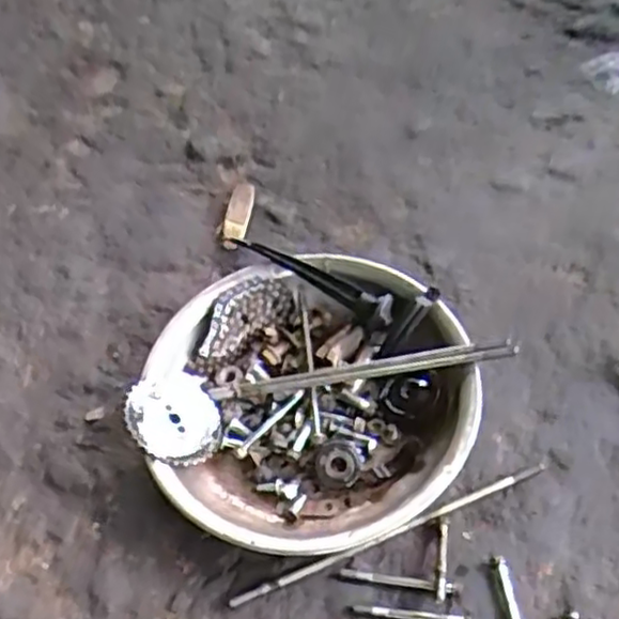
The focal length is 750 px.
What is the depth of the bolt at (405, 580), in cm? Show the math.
Edges: (337, 573), (459, 590)
Actual span ≈ 7.1 cm
Apparent span = sqrt((459 - 337)^2 + (590 - 573)^2) = 123 px
Distance = focal length * actual span / apparent span = 750 * 7.1 / 123 = 43.3 cm
